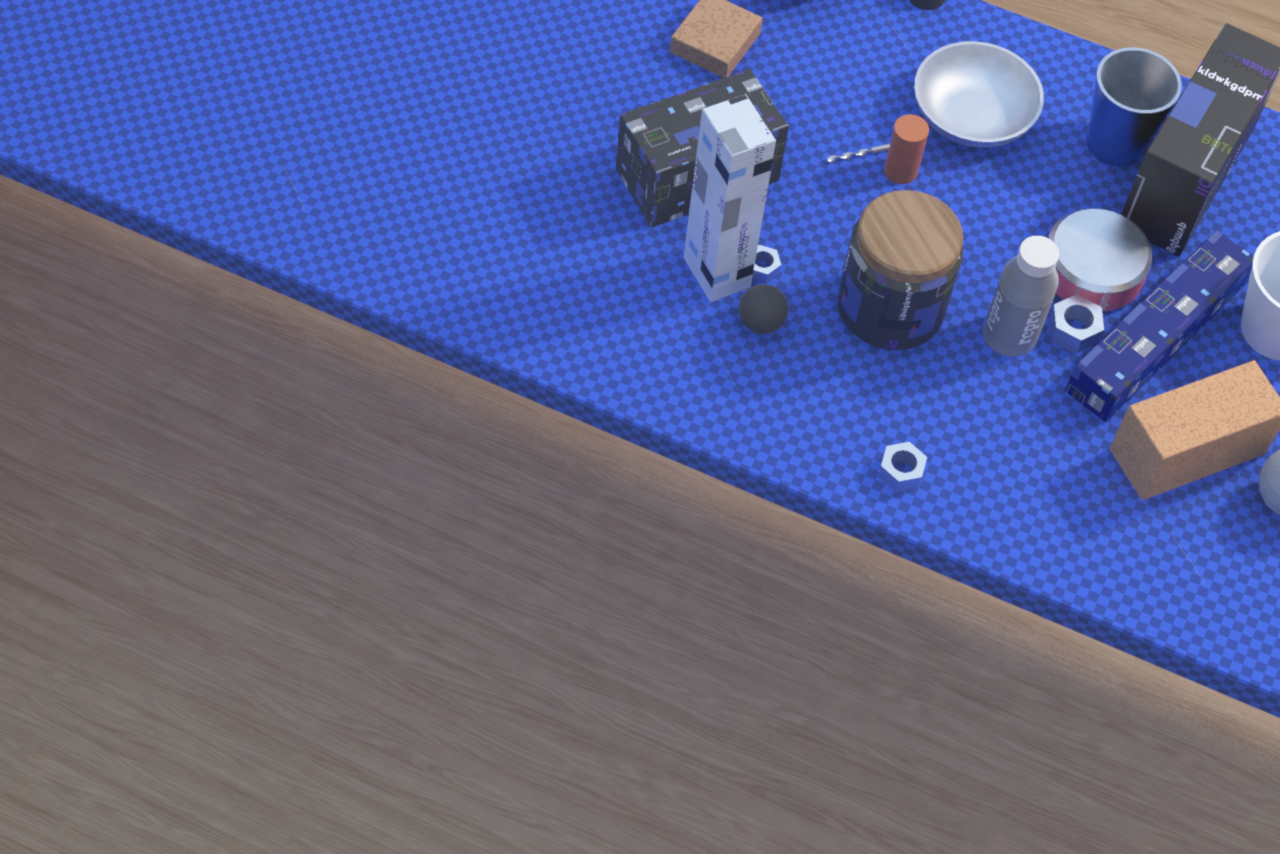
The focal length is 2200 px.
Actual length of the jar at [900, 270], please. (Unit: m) 0.13
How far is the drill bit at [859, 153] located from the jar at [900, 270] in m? 0.22
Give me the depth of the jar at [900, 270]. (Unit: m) 1.67
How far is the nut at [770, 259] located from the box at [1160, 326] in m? 0.32
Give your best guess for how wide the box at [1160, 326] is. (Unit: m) 0.05
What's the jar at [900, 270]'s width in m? 0.09
